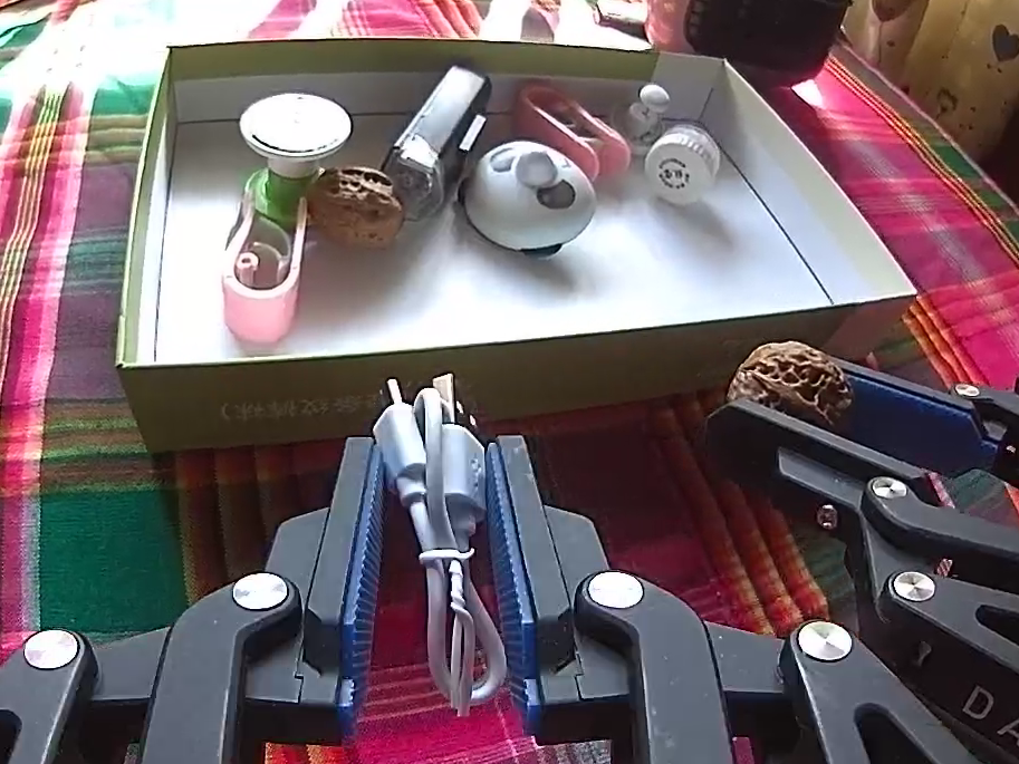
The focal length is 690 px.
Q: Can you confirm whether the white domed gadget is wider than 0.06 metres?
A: no
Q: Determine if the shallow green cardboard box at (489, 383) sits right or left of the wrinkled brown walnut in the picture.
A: left
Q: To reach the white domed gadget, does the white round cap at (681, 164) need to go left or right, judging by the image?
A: left
